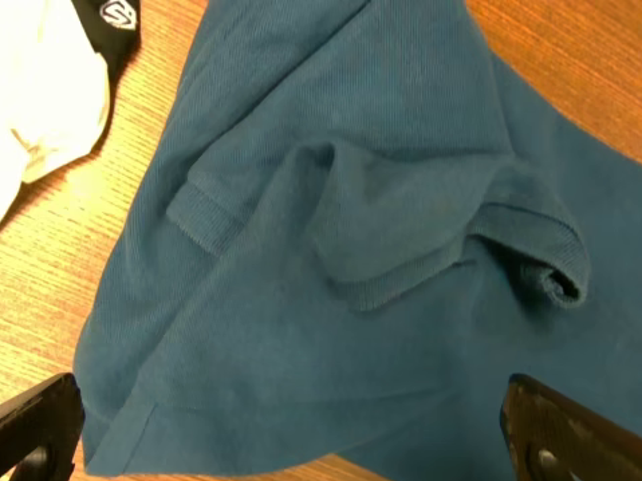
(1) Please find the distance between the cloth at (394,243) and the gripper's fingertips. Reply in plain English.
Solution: Straight-line range from the fingertips to the cloth at (394,243): 4.7 inches.
